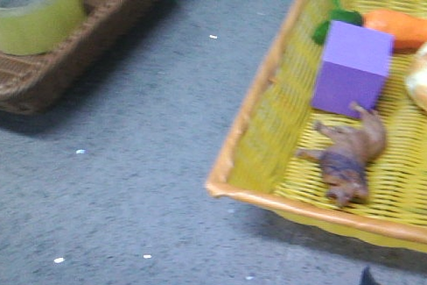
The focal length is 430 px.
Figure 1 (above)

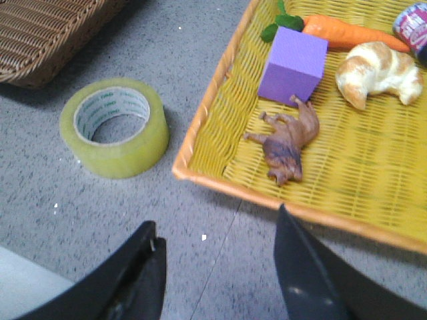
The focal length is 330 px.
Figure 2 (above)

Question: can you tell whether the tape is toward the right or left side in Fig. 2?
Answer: left

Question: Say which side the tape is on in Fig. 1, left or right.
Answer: left

